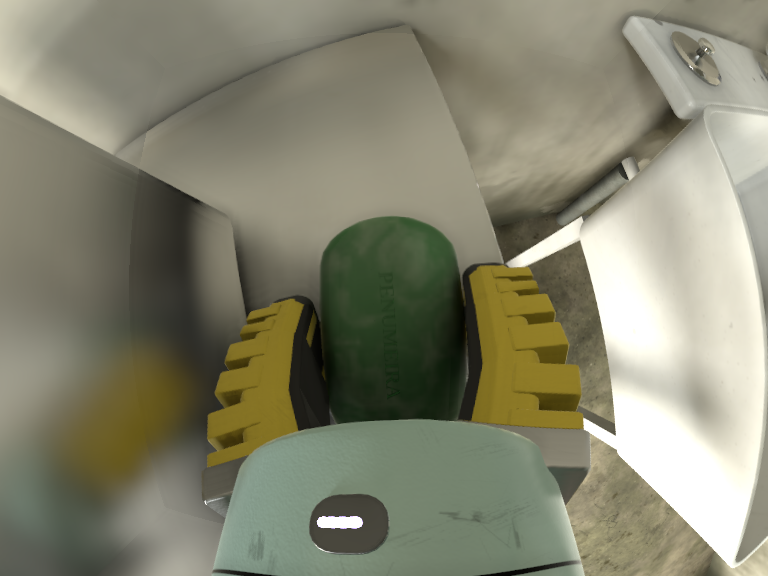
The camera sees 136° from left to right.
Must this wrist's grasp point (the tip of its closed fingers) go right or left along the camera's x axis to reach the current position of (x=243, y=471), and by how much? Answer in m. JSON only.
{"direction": "left", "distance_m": 0.027}

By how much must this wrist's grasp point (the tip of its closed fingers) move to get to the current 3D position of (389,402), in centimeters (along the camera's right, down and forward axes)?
(-0.1, 2.3, -1.2)

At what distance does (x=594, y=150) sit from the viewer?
50.5 cm

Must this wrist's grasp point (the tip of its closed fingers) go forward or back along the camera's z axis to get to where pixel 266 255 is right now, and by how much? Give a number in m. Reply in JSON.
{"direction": "forward", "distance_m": 0.071}

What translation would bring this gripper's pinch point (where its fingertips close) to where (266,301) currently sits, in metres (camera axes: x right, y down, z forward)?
(-0.073, -0.007, 0.068)

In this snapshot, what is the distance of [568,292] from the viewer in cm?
96.0

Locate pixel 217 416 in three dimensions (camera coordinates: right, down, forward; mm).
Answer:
(-43, 33, 71)

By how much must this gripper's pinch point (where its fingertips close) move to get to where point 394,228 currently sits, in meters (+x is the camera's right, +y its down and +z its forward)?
(0.001, -0.036, -0.006)

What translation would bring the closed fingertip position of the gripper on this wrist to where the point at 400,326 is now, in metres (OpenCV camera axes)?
(0.003, -0.003, -0.010)

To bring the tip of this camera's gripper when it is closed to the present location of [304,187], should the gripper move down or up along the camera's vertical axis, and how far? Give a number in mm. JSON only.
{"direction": "up", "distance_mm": 77}

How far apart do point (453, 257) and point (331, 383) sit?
62mm

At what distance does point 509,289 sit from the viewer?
3.72 inches

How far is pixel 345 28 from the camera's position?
0.19 metres

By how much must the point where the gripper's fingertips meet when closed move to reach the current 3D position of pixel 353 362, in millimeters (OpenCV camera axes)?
(-13, 10, -10)

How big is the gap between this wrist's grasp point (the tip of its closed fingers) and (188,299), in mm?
87

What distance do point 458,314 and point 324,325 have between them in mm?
47

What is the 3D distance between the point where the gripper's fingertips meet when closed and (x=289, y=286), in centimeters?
9.0

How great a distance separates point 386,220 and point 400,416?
0.07 meters

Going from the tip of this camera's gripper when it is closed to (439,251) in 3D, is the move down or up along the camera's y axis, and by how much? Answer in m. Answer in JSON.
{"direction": "up", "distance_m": 0.028}

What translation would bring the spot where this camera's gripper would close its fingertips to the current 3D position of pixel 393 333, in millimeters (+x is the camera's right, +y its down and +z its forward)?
(0, 0, -11)
